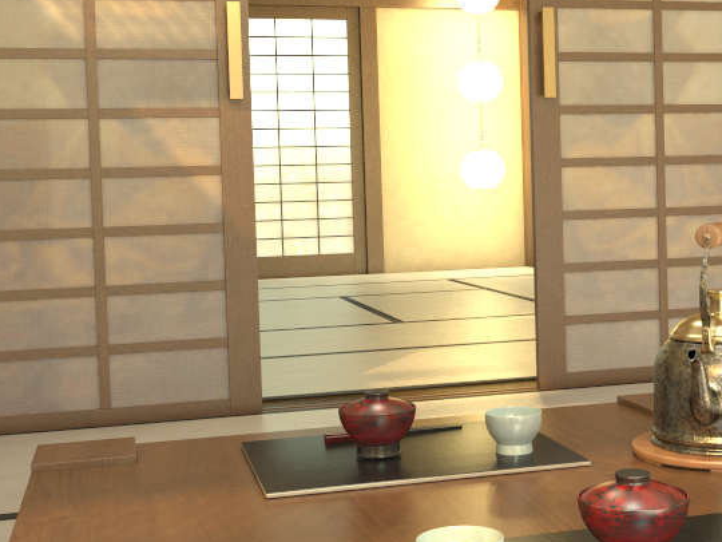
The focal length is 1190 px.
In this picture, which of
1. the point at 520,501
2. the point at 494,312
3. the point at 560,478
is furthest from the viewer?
the point at 494,312

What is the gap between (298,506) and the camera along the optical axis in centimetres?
134

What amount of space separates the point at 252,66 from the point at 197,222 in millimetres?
6190

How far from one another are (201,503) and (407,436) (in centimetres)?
37

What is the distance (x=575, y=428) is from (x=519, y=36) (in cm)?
883

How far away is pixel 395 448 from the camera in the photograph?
153cm

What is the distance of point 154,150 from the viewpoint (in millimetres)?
3738

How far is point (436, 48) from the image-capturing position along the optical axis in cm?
1004

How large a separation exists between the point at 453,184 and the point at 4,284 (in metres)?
6.76

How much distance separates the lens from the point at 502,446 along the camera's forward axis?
4.96 feet

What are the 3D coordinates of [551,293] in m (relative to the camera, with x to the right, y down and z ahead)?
(0.65, 0.08, 4.01)

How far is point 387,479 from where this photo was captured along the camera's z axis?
1414mm

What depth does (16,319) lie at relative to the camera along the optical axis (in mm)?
3692

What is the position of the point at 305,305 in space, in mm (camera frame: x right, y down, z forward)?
(-334, 211, 7337)

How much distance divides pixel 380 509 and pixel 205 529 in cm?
19

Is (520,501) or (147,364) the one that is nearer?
(520,501)

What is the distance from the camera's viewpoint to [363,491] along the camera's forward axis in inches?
54.8

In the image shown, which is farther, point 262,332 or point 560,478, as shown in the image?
point 262,332

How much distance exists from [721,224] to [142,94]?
257 centimetres

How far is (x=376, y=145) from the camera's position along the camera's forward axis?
994 cm

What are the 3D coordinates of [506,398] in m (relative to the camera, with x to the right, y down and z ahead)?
(0.47, 0.42, 3.86)

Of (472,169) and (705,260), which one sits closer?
(705,260)

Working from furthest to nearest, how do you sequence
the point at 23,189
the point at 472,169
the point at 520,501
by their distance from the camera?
1. the point at 472,169
2. the point at 23,189
3. the point at 520,501
